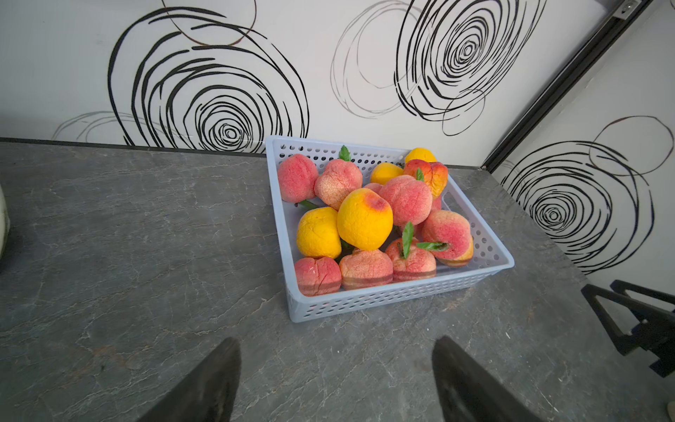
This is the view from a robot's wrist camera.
The image puts point [535, 43] at a depth of 52.6 centimeters.
The actual distance between point [88, 148] and point [460, 36] is close to 67.1 centimeters.
Point [104, 190] lies at a distance from point [115, 109] of about 13.5 centimeters.
Of the two, point [342, 360] and point [389, 106], the one nearest the camera is point [342, 360].
Between point [104, 190] and point [460, 36], the one more in the foreground is point [104, 190].
The distance from the camera to point [115, 109] is 37.0 centimeters.
Point [88, 148] is at a depth of 35.5 centimeters.
